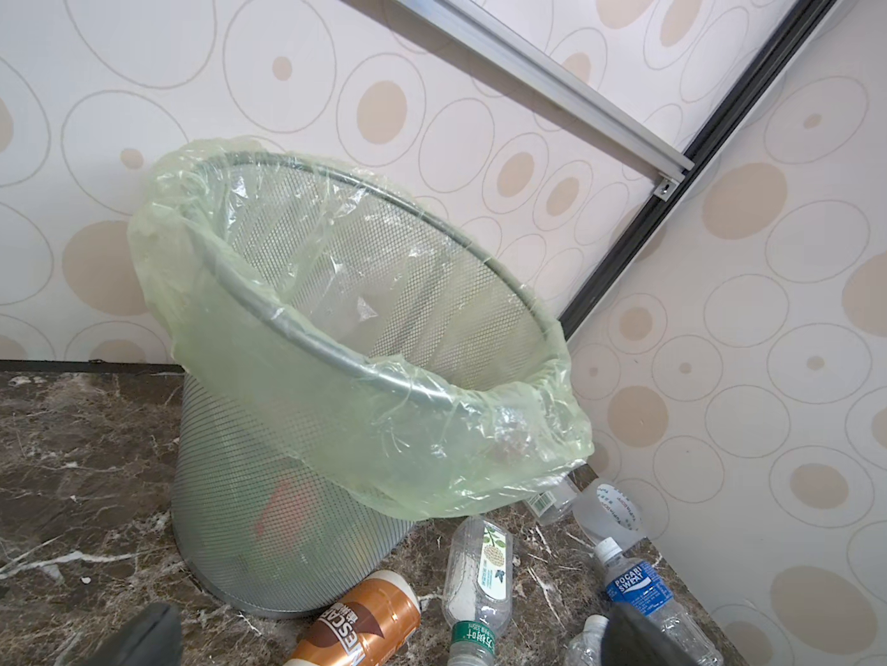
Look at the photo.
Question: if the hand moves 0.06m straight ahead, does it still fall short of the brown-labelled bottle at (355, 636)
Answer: Yes

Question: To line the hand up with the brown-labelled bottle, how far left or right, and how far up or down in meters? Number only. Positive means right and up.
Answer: -0.02, -0.22

